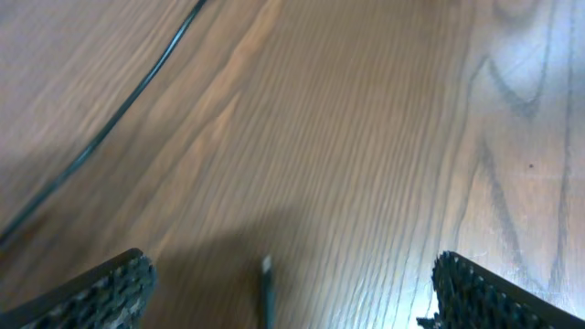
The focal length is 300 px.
The surface at [78, 62] appears at a camera distance of 0.22 metres.
The direct distance between the surface at [266, 28] and the surface at [244, 18] works out to 0.02 metres.
The depth of the surface at [82, 55] is 0.22 metres.
